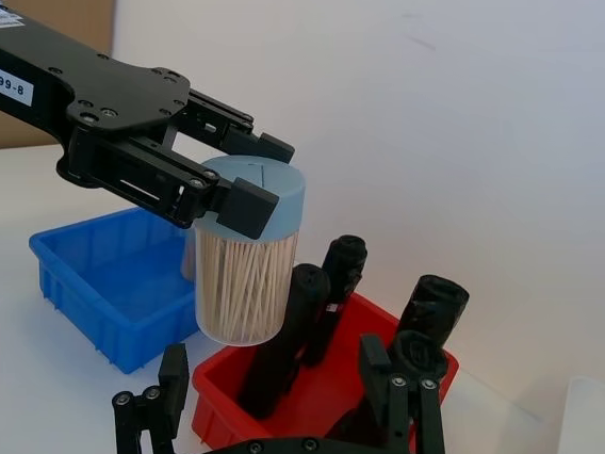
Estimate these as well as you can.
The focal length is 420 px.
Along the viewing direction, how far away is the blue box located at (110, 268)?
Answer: 53.3cm, roughly.
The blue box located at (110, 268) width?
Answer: Roughly 16.0cm.
